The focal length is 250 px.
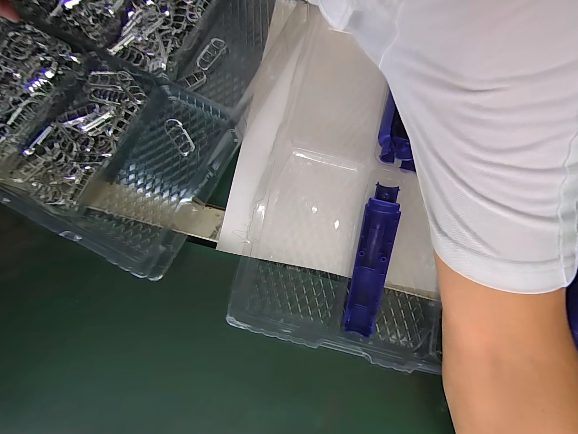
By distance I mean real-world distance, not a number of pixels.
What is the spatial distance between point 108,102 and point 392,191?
365 millimetres

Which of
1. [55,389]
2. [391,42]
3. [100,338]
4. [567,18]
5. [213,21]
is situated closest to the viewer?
[567,18]

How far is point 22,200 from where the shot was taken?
0.282 meters

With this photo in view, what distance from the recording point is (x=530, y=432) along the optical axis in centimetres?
18.3

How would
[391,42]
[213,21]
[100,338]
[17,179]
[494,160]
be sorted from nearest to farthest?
[494,160] < [391,42] < [17,179] < [213,21] < [100,338]

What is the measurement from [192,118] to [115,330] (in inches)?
22.23

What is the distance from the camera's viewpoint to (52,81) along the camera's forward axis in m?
0.312

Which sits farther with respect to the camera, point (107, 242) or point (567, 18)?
point (107, 242)

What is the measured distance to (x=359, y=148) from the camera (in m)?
0.320

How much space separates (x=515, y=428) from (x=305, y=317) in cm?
18.6

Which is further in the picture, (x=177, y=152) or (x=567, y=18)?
(x=177, y=152)

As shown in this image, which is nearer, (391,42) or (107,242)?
(391,42)

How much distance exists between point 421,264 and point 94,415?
0.731m

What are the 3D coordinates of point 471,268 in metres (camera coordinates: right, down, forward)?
(0.132, 0.038, 0.181)

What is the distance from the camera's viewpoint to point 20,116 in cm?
30.0

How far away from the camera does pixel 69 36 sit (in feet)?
1.065

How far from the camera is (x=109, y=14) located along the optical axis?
33.5 cm

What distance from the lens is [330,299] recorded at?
288 millimetres

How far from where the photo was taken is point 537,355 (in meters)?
0.173

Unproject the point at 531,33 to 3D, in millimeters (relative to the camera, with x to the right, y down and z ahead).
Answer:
(116, -88, 121)

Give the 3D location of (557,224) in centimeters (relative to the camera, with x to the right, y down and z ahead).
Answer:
(16.6, 0.5, 15.5)

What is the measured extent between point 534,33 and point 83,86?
44.2 cm
